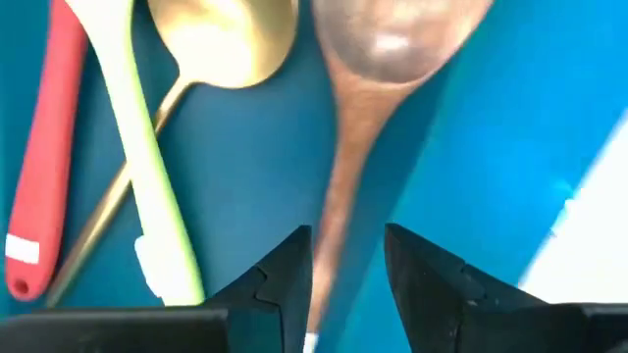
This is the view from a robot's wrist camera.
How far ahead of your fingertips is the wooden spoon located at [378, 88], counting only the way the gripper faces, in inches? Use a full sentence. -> The gripper's remaining advance to be level with the wooden spoon located at [378, 88] is 0.8 in.
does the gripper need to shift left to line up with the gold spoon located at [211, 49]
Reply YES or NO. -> YES
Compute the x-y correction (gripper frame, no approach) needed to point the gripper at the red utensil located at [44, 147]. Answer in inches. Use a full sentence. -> It's 4.7 in to the left and 1.0 in up in the gripper's frame.
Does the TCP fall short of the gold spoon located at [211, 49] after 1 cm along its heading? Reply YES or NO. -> YES
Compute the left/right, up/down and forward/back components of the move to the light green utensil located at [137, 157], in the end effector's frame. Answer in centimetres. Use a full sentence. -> Move the gripper 7.6 cm to the left, 2.3 cm up and 1.6 cm forward.
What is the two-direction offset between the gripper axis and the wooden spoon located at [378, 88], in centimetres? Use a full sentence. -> Move the gripper 1.2 cm to the right and 4.7 cm up.
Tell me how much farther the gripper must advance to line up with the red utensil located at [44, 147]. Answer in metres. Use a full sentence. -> The forward offset of the red utensil located at [44, 147] from the gripper's fingertips along the approach axis is 0.027 m.
